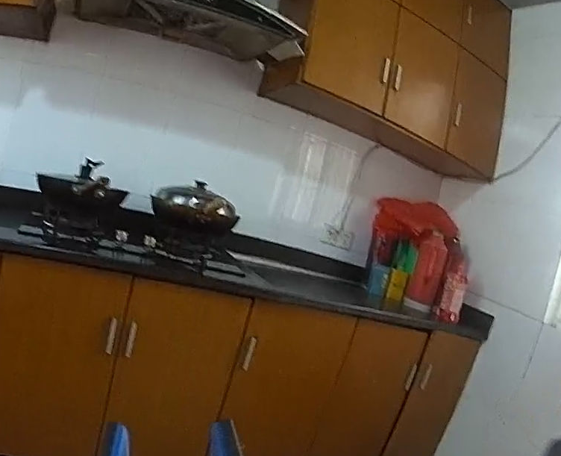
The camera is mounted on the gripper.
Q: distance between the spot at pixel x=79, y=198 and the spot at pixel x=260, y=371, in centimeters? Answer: 80.8
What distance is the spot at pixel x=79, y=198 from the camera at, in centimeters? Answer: 130.4
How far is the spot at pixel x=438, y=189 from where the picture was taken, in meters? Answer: 2.458
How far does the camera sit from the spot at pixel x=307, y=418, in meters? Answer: 1.578
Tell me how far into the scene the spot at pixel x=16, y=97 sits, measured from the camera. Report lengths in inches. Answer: 60.1
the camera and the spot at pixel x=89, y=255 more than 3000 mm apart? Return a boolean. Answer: False
